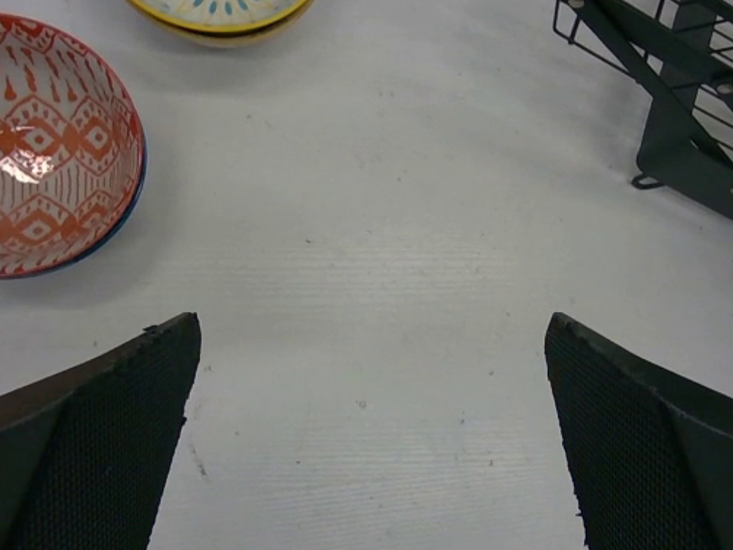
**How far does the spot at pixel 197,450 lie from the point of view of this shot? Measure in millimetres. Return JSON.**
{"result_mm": 323}

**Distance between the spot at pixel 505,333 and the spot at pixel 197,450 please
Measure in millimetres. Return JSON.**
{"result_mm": 200}

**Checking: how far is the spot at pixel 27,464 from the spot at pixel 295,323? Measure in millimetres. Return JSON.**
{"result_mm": 263}

